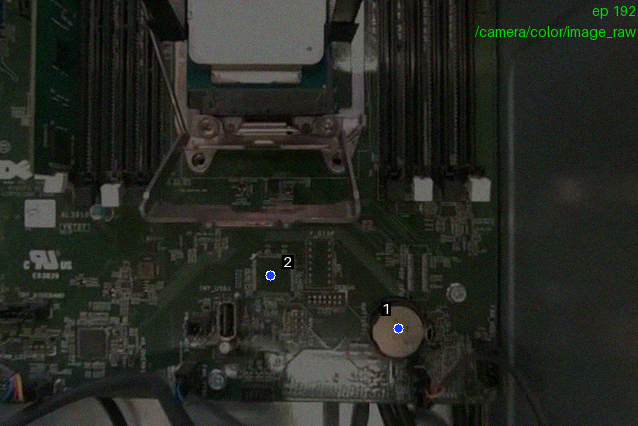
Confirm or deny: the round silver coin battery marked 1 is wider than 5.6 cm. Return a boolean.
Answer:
false
